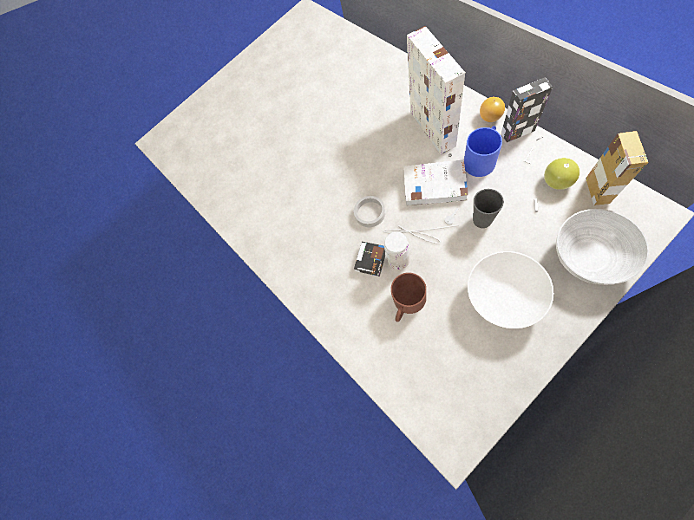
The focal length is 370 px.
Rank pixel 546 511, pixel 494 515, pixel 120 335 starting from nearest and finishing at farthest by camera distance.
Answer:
pixel 546 511, pixel 494 515, pixel 120 335

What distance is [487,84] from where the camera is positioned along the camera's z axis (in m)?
1.381

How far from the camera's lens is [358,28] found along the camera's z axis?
139.8 centimetres

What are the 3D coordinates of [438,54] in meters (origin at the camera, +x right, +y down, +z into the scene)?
(0.224, -0.505, 0.917)

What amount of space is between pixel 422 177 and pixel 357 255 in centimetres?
30.1

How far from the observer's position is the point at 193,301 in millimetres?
1923

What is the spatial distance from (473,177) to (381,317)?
0.493 m

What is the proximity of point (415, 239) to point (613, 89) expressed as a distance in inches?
27.29

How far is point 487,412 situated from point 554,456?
184 millimetres

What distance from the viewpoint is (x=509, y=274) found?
96.4 cm

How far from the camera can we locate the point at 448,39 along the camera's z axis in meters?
1.363

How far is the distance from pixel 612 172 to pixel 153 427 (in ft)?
6.578

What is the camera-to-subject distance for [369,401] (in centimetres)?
159.0

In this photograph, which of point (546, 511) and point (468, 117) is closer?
point (546, 511)

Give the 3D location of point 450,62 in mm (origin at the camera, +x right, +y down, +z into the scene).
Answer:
(250, -475, 900)

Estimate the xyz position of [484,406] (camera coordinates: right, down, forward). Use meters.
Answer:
(0.324, 0.346, 0.880)

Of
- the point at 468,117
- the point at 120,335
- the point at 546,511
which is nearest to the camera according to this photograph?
the point at 546,511

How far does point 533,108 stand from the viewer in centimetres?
100.6

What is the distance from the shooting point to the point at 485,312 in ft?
3.055

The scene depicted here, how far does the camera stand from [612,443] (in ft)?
2.270

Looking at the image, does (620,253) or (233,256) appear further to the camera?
(233,256)

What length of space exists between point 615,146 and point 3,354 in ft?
9.394
